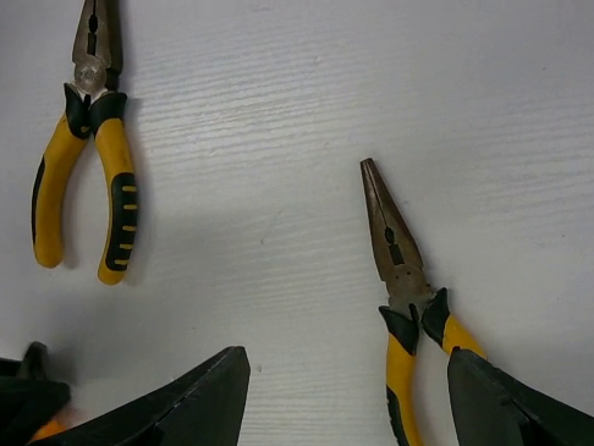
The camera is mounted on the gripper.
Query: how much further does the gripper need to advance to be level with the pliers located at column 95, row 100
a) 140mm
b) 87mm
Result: a
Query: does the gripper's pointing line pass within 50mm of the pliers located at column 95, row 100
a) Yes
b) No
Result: b
